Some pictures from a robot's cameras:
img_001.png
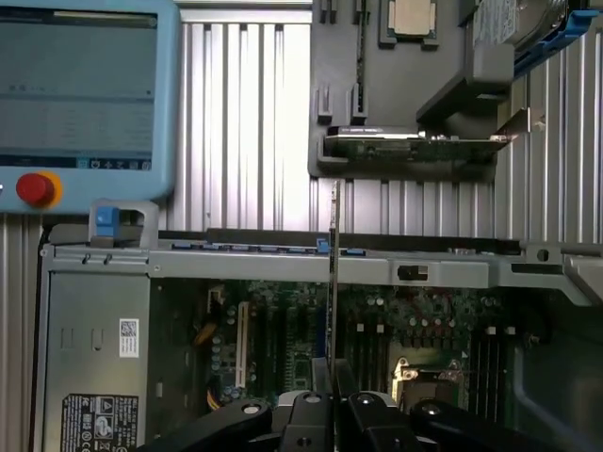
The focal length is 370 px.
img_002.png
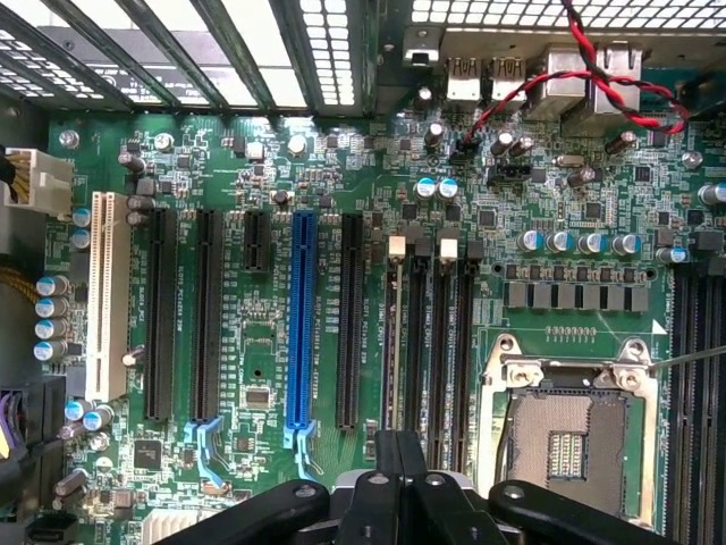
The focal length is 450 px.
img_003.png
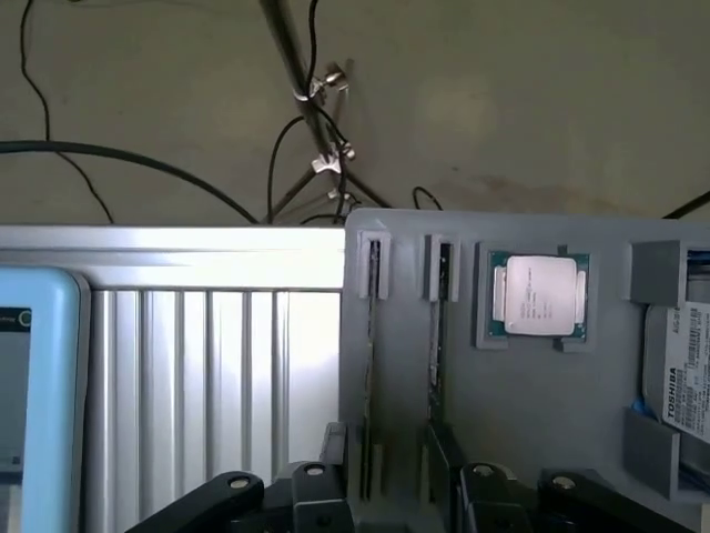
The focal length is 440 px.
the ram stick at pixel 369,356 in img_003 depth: 23.4cm.
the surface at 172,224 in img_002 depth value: 19.2cm.
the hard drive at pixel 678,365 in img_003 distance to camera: 21.2cm.
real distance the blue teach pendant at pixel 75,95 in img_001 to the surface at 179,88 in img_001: 10.4cm.
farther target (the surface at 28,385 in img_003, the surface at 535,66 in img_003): The surface at 535,66 in img_003.
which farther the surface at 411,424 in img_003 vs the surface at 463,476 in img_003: The surface at 411,424 in img_003.
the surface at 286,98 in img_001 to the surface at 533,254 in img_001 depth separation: 15.6cm.
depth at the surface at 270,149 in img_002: 19.5cm.
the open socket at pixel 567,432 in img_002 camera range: 19.1cm.
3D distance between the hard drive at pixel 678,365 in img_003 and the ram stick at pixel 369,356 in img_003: 15.2cm.
